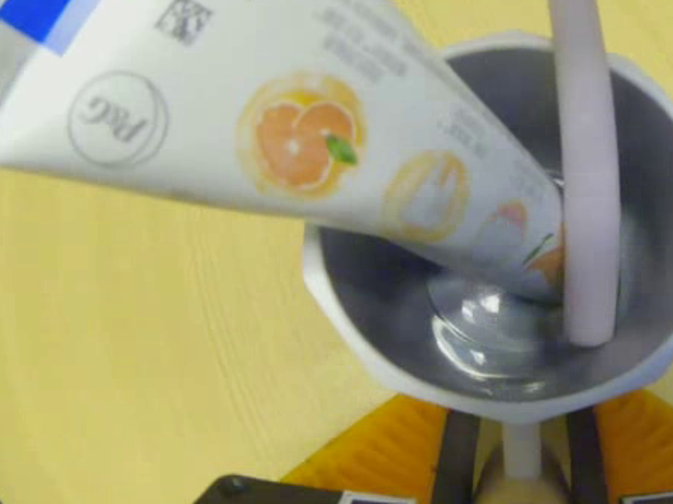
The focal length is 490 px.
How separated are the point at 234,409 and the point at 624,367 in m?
0.188

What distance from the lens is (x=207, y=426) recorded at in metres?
0.223

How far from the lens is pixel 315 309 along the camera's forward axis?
0.710 ft

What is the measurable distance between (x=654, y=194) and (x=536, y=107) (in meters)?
0.037

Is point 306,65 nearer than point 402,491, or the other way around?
point 306,65

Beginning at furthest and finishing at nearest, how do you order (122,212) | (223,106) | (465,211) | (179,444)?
1. (122,212)
2. (179,444)
3. (465,211)
4. (223,106)

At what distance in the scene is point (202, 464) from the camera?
0.220 m

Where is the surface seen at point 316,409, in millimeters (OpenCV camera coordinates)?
(-14, 79, 205)

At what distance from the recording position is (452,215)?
0.241ft

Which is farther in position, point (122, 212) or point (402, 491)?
point (122, 212)

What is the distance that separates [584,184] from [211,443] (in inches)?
8.75

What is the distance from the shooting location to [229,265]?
0.238 meters

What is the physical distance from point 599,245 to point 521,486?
0.060 meters

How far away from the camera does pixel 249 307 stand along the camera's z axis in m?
0.229

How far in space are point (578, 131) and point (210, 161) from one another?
6.2 cm

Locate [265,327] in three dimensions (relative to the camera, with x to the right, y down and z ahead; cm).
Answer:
(-3.5, 4.0, 22.3)

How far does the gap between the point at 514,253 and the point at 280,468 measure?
178mm

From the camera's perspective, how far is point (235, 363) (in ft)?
0.738

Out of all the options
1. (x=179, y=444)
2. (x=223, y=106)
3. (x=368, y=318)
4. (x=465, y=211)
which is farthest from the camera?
(x=179, y=444)

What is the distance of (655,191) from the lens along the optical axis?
0.290 feet

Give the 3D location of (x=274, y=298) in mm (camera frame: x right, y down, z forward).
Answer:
(-30, 25, 225)

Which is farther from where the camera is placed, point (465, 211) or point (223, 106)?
point (465, 211)

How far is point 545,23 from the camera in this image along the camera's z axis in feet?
0.692
